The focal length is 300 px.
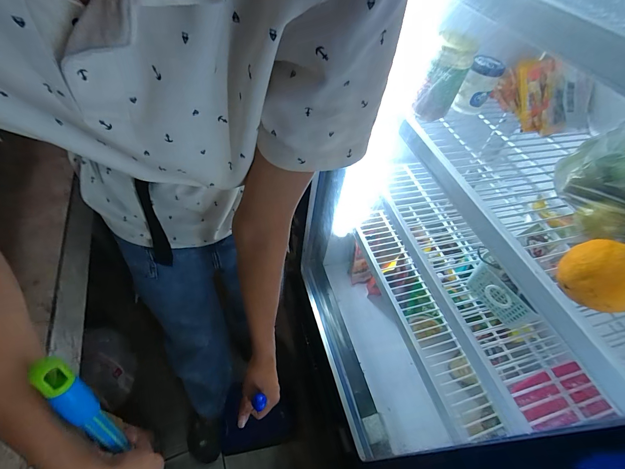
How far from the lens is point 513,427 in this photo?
373 millimetres

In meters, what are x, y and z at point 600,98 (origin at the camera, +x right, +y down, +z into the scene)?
(0.527, -0.249, 0.552)

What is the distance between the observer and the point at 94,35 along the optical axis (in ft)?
0.493

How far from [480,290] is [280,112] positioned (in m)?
0.429

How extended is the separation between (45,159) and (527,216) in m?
0.930

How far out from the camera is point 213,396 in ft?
3.309

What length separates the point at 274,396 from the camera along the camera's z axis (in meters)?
0.513

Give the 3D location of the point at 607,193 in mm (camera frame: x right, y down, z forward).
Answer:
(340, -47, 347)

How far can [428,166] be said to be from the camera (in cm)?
45.1

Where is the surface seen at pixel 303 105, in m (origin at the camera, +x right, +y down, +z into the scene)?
(-0.006, -0.093, 0.217)

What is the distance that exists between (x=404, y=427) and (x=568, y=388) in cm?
42.2

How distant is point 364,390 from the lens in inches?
30.35

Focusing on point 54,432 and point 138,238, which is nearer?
point 54,432

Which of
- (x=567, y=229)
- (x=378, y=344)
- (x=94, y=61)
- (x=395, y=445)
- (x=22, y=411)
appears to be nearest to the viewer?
(x=94, y=61)

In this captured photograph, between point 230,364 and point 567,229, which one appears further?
point 230,364

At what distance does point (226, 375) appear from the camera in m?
1.024

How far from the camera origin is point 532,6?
1.686 feet

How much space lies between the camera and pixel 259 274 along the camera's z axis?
373 mm

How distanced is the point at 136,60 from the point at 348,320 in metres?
0.816

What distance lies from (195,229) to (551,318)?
0.482m

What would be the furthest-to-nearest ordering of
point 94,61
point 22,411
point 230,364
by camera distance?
point 230,364 > point 22,411 > point 94,61

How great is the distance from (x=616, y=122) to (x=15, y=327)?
0.674 metres

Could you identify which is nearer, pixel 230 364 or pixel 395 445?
pixel 395 445
